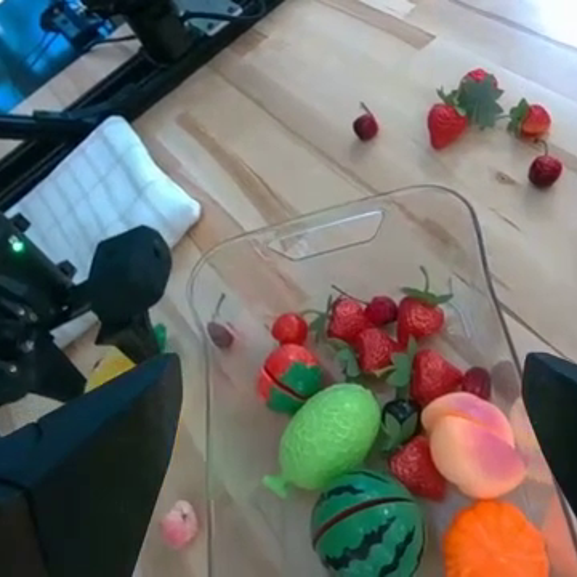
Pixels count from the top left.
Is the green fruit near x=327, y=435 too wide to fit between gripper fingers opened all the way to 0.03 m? Yep.
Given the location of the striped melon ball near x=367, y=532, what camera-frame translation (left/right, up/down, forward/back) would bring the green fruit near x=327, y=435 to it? Right 0.019 m, then down 0.035 m, then back 0.046 m.
